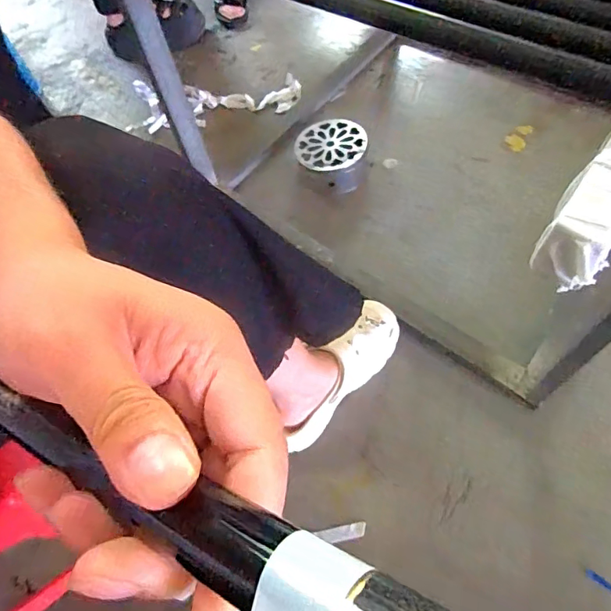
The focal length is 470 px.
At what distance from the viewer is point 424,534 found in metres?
0.611

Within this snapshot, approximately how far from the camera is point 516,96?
3.167 feet

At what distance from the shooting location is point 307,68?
105.4cm

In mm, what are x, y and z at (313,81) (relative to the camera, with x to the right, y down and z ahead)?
(17, -503, 1042)

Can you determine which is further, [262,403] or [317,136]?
[317,136]

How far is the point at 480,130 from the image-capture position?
93.3 cm

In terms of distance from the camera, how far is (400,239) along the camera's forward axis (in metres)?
0.829

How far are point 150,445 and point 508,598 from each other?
2.061 feet

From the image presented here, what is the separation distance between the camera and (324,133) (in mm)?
871

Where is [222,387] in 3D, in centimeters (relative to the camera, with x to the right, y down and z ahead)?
(-2.4, 2.3, 13.6)

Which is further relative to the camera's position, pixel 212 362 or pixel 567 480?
pixel 567 480

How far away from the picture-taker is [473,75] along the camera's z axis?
1003mm

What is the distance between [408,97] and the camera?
99.5 centimetres

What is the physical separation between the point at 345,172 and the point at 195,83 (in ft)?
1.645

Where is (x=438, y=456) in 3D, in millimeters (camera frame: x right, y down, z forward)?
(180, 204, 644)

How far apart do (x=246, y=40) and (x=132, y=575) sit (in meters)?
1.189

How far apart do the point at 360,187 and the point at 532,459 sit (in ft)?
1.725

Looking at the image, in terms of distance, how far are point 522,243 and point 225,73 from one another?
2.470ft

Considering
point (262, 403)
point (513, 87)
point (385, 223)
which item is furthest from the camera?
point (513, 87)

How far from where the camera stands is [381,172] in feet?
2.921

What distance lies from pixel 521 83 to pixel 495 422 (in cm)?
72.2

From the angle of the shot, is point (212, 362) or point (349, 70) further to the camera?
point (349, 70)

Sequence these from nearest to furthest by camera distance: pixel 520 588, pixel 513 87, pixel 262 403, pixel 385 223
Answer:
pixel 262 403, pixel 520 588, pixel 385 223, pixel 513 87
